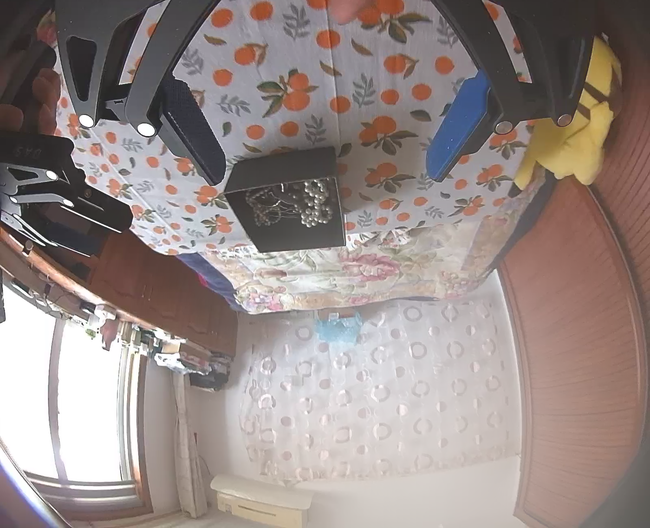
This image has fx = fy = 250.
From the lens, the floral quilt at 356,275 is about 1.2 m away.
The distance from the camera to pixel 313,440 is 1.6 m.
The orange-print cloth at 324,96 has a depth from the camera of 0.2 m.
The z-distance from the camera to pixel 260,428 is 1.7 m.
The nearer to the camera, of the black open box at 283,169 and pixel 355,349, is the black open box at 283,169.
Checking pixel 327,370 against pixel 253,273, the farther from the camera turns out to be pixel 327,370.
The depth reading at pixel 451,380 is 1.6 m.
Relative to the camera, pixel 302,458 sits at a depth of 1.5 m.
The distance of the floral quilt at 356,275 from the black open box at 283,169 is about 1.0 m.
